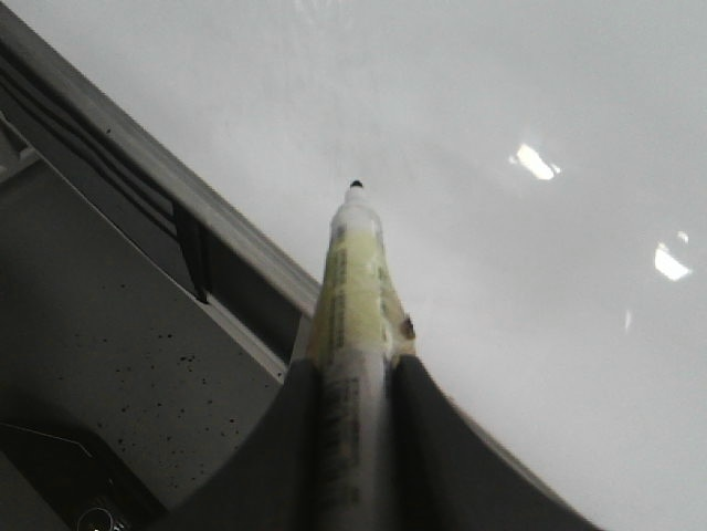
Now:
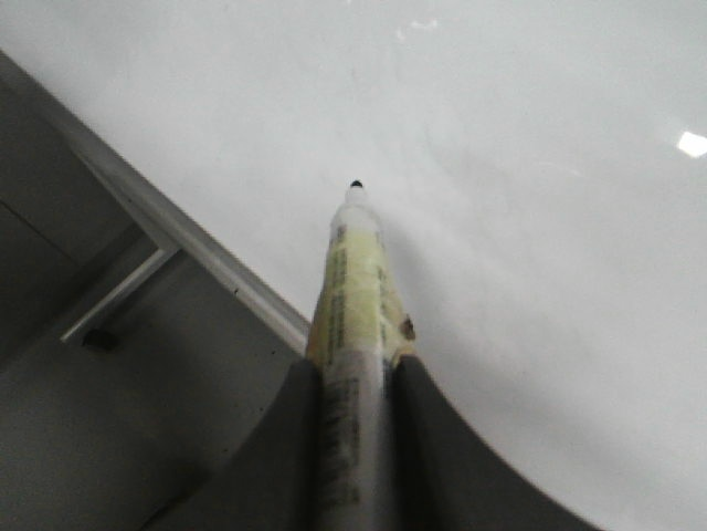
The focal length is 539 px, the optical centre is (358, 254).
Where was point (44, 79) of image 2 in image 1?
out of view
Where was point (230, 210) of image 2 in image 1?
[106, 46]
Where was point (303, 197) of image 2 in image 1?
[183, 34]
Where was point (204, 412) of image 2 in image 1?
[38, 339]
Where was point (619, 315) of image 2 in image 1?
[432, 140]
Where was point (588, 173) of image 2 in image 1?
[421, 21]
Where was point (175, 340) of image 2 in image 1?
[9, 262]
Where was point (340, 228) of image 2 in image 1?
moved
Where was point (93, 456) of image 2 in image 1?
out of view
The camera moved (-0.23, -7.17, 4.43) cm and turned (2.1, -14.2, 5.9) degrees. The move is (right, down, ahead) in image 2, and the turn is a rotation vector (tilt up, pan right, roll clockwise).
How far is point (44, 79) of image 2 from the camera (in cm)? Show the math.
Match in image 1: out of view, so can't triangulate
Estimated depth ≈ 37.7 cm
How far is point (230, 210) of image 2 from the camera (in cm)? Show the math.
Match in image 1: (106, 46)
Lens distortion: small
Corrected for the turn = (106, 46) rotated by (-2.1, 14.2, -5.9) degrees = (240, 102)
Disparity in y = 102 - 210 = -108 px
Pixels from centre = 102 - 254 = -152 px
Depth = (focal length × move down - pixels from centre × move ahead) / disparity = (539 × (-7.17) - (-152) × 4.43) / (-108) = (-3864.63 - (-673.36)) / (-108) = -3191.27 / (-108) = 29.5 cm
